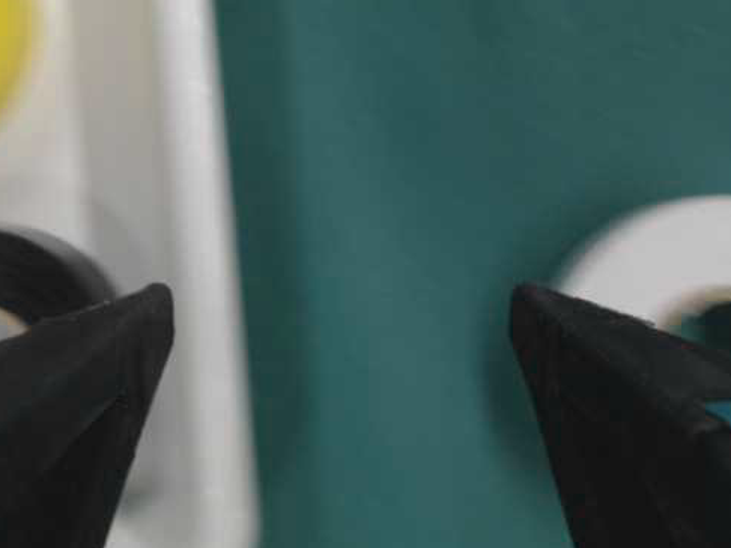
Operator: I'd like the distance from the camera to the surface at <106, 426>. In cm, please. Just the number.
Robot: 14.0
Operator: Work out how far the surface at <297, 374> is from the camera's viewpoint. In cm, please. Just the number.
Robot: 23.0
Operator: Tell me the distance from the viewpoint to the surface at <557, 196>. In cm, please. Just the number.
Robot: 22.9
